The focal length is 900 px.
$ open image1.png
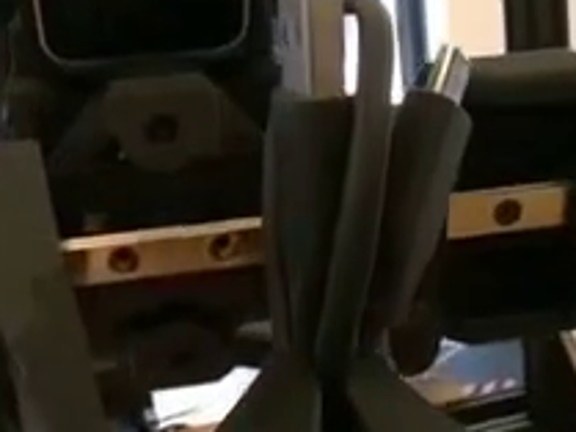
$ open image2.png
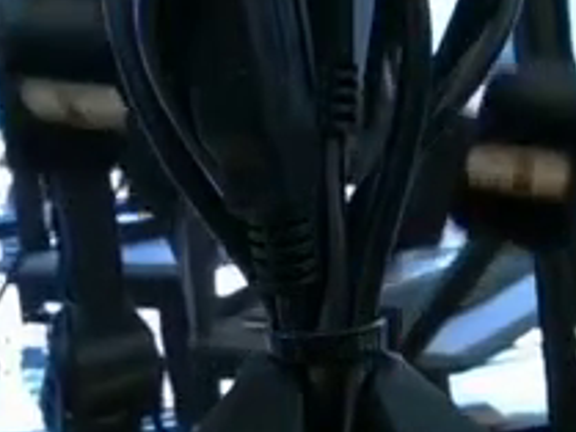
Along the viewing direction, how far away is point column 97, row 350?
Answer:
62.7 cm.
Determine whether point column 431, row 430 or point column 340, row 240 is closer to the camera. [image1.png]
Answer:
Point column 431, row 430.
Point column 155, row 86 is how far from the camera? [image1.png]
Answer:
18.6 cm.
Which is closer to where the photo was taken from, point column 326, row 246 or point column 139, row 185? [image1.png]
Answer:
Point column 326, row 246.
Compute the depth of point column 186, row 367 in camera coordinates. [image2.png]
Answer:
99.1 cm.
